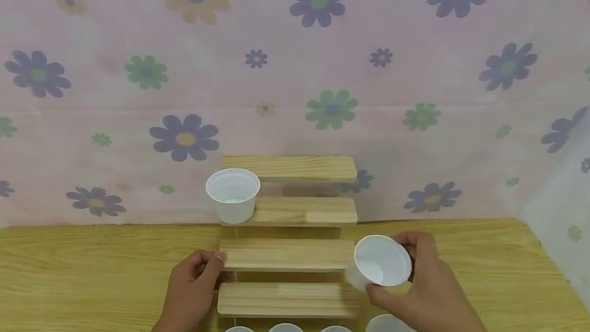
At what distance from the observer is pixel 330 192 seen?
670 mm

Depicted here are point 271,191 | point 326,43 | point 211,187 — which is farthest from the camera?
point 271,191

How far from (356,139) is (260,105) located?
0.159 metres

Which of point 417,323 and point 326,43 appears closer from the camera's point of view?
point 417,323

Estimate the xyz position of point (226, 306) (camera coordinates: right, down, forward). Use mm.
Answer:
(-95, 218, 524)

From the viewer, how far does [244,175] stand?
53.1 cm

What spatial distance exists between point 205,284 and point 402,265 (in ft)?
0.843

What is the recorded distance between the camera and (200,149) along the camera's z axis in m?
0.576

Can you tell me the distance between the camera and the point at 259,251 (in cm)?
57.3

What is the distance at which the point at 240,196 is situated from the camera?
20.98 inches

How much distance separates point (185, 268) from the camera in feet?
1.719

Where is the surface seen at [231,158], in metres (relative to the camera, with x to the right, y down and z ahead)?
(-0.098, -0.013, 0.584)

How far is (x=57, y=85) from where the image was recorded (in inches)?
18.52

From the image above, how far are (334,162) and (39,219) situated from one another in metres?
0.542

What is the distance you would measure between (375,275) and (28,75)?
51.7 centimetres

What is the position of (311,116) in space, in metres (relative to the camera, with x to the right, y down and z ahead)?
(0.022, -0.077, 0.548)

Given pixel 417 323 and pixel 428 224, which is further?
pixel 428 224

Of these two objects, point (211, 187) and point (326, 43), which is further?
point (211, 187)

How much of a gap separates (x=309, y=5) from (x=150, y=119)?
0.857 feet

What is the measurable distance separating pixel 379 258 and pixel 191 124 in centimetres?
32.5

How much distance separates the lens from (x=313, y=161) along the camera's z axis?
1.950 feet

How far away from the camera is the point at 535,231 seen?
73.9 cm

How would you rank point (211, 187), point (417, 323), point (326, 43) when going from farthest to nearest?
point (211, 187), point (326, 43), point (417, 323)
